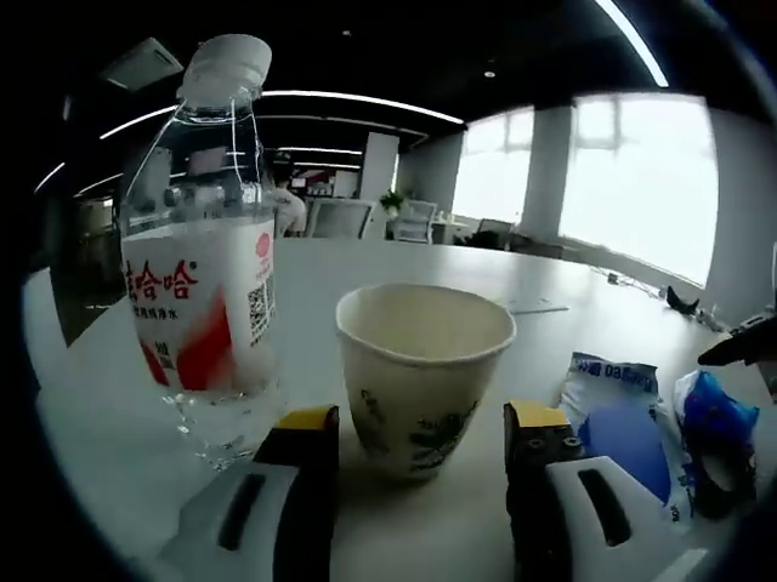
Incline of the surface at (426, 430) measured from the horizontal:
86 degrees
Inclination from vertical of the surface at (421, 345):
14 degrees
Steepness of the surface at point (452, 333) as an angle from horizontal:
74 degrees
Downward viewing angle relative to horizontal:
19 degrees
